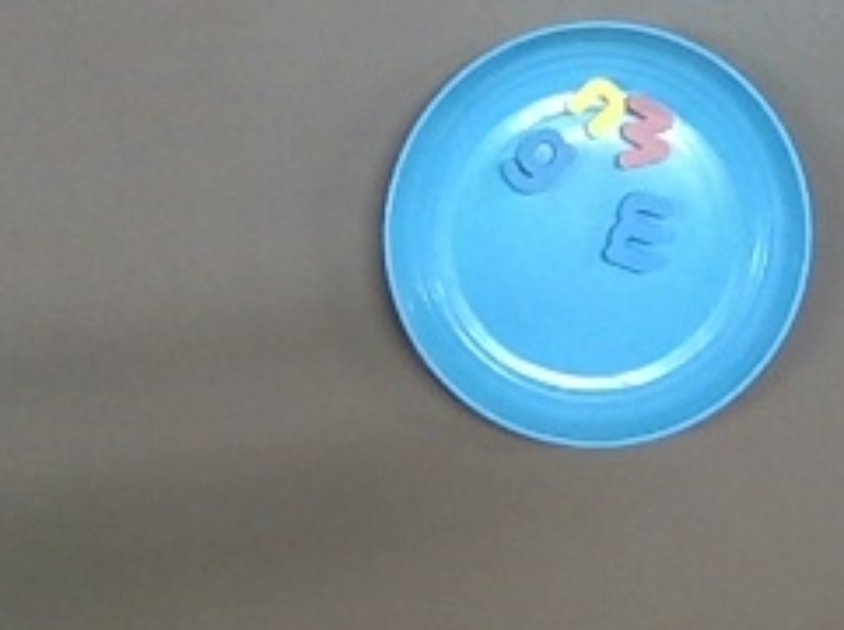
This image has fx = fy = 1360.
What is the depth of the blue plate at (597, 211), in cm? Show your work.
Real size ~ 19.7 cm
Edge pixels: (598, 22), (598, 446)
Apparent size = 446 - 22 = 424 px
Distance from the camera = focal length * real size / apparent size = 1360 * 19.7 / 424 = 63.2 cm
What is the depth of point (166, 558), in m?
0.649
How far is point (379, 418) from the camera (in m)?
0.650
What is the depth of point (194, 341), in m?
0.645
